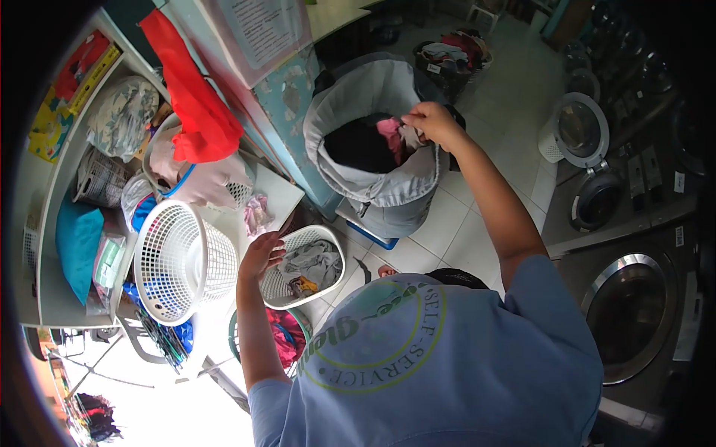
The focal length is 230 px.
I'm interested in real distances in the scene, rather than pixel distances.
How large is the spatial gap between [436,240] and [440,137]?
3.708 feet

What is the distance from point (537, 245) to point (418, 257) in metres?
1.066

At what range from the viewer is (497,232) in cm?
32.9

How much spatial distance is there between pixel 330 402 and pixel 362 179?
13.91 inches

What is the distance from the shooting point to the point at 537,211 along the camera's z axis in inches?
54.93

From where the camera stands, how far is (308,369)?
23.8cm

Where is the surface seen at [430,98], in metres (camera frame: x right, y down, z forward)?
(0.160, -0.331, 0.440)

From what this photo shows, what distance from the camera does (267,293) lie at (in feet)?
3.476

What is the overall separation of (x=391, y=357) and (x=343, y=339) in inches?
2.51

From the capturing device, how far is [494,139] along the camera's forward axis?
1.549 metres

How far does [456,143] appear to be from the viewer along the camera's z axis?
12.30 inches

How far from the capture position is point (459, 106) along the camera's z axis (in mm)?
1654

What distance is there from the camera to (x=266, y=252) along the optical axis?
1.524 feet

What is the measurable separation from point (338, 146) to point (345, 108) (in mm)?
382

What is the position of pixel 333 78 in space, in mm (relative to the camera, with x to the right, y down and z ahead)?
(-62, -359, 406)

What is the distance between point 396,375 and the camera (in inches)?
7.87

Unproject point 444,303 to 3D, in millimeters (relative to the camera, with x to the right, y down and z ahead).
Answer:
(94, 70, 242)
